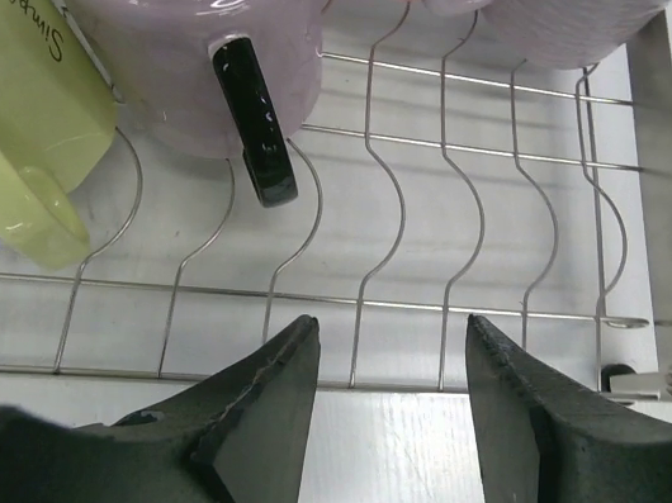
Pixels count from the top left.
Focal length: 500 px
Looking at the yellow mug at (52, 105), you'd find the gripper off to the right in this shot.
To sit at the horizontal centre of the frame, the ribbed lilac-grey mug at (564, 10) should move left.
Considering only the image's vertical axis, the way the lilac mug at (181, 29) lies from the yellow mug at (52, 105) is up.
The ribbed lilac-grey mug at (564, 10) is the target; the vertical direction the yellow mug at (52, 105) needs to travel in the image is up.
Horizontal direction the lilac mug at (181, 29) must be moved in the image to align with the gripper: right.
